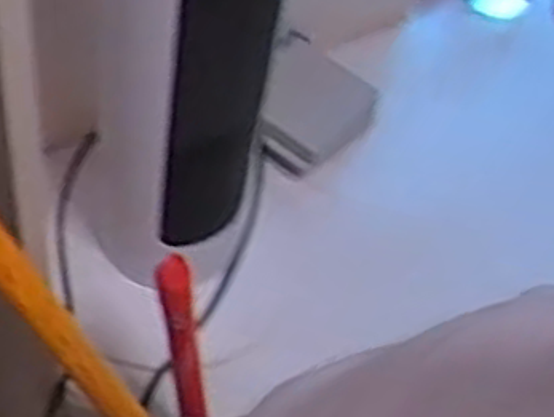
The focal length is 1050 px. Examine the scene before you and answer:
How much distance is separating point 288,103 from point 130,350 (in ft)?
0.834

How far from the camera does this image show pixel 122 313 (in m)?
0.870

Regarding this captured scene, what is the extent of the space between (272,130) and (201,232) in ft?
0.573

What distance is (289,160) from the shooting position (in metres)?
0.930

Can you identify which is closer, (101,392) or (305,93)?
(101,392)

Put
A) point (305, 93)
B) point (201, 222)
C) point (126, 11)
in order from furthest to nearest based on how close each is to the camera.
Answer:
point (305, 93), point (201, 222), point (126, 11)

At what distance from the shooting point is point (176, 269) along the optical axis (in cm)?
64.1

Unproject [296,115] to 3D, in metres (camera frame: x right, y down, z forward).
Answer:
(0.017, -0.082, 0.924)

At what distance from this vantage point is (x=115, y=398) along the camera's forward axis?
0.719 m

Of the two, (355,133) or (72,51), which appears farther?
(355,133)

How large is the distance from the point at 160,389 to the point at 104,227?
0.136 m

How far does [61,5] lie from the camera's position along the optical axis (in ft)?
2.188

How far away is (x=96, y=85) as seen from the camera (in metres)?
0.726

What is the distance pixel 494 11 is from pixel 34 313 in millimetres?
615

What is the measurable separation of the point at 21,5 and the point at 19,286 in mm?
201

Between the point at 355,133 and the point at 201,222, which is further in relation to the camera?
the point at 355,133

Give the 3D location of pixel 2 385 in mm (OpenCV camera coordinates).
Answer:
(-377, 244, 1419)

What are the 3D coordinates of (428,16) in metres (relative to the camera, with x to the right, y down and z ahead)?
(0.146, -0.185, 1.020)

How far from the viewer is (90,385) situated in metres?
0.700

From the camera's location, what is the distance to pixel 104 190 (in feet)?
2.640

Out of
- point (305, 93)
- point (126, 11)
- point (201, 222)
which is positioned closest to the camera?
point (126, 11)

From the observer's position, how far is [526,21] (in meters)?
1.064

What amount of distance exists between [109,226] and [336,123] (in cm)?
23.6
